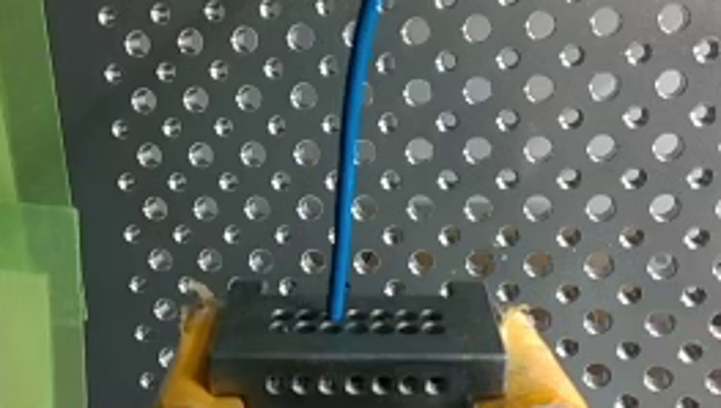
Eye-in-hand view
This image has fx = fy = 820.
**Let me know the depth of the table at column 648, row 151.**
27.2 cm.

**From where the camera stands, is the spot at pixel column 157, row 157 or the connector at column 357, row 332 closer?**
The connector at column 357, row 332.

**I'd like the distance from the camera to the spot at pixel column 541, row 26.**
27.0 cm.

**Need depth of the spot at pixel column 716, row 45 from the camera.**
26.3 cm.

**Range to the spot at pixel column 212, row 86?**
29.4 cm.

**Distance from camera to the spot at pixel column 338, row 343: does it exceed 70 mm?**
Yes.

